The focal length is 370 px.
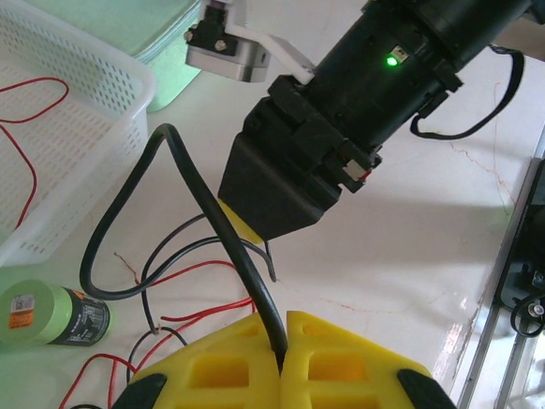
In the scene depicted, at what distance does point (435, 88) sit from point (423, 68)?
0.55 inches

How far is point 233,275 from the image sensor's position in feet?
1.310

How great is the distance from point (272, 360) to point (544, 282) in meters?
0.412

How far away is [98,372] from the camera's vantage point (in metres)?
0.367

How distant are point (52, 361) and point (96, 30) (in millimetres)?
366

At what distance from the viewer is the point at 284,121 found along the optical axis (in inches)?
6.99

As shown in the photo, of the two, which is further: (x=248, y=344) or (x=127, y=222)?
(x=127, y=222)

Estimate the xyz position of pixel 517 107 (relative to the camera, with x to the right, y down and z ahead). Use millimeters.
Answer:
(318, -126, 467)

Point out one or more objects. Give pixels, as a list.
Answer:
- black cable (243, 263)

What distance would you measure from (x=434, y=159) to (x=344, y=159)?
1.035ft

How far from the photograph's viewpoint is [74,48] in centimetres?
41.6

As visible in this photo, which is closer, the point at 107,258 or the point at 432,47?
the point at 432,47

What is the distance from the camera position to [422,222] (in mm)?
414

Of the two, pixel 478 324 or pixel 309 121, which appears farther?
pixel 478 324

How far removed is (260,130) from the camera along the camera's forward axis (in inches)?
7.26

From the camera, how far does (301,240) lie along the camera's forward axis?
412 millimetres

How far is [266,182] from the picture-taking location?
0.186 meters

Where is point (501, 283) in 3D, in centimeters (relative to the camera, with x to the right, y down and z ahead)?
(23.8, 8.2, 37.9)
